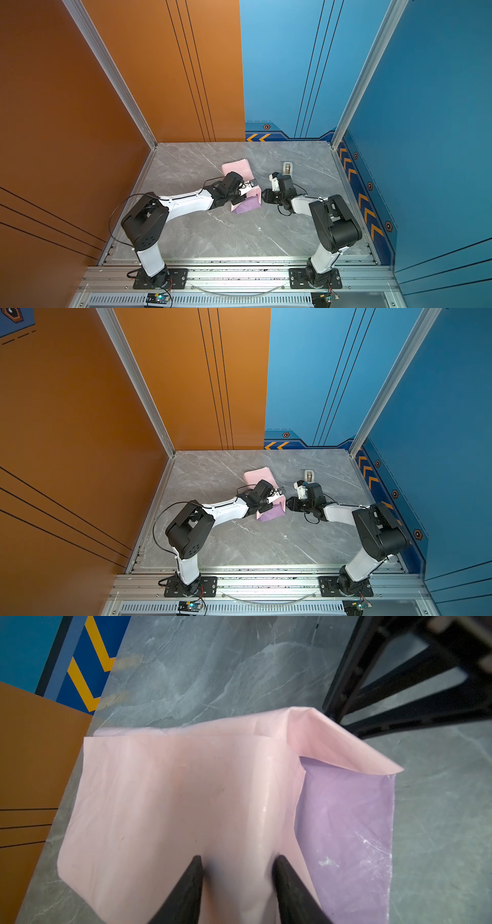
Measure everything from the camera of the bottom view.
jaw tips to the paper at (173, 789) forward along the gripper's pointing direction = 0.034 metres
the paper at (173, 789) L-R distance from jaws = 0.042 metres to the left
